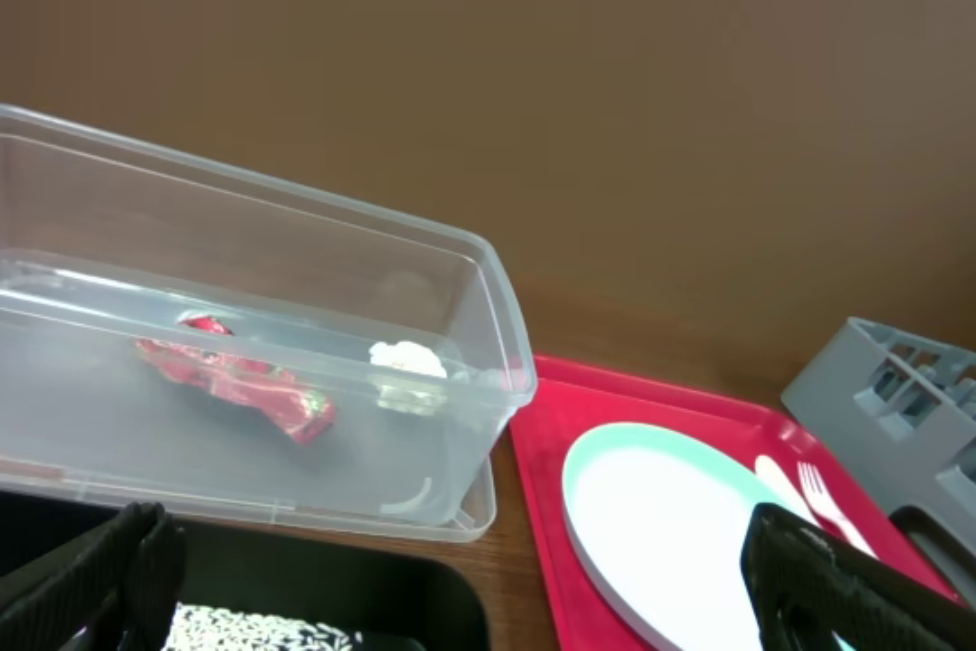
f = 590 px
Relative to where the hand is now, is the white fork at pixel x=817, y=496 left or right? right
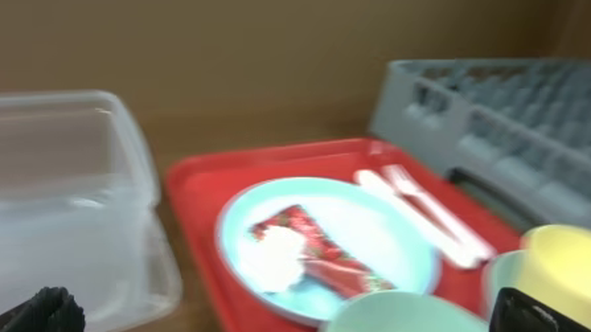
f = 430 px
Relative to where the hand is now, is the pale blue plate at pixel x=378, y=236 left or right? right
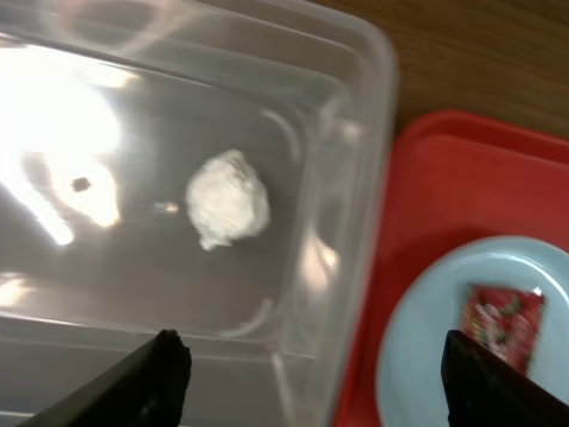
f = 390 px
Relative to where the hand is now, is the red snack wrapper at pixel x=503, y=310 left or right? right
